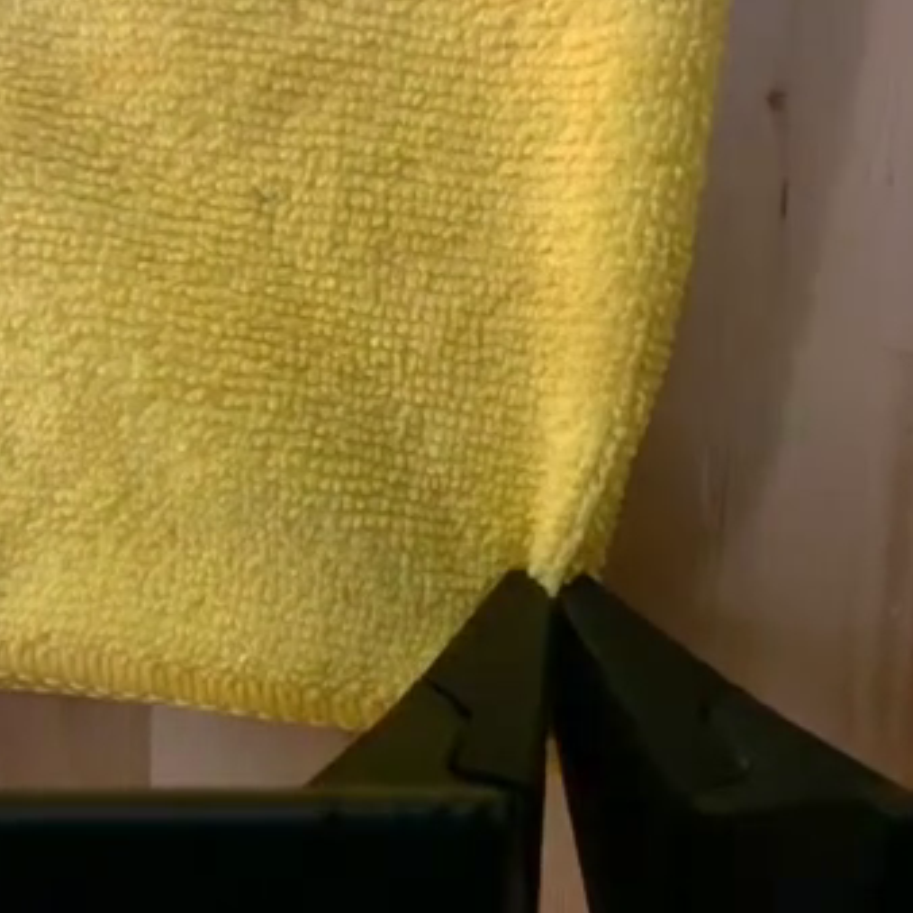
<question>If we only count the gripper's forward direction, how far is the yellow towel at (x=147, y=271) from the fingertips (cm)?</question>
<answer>0.6 centimeters more.</answer>
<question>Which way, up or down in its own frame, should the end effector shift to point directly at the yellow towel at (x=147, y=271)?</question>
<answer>Go up.</answer>
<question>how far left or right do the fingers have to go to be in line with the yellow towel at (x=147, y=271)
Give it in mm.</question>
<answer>Looks like 49 millimeters left.</answer>
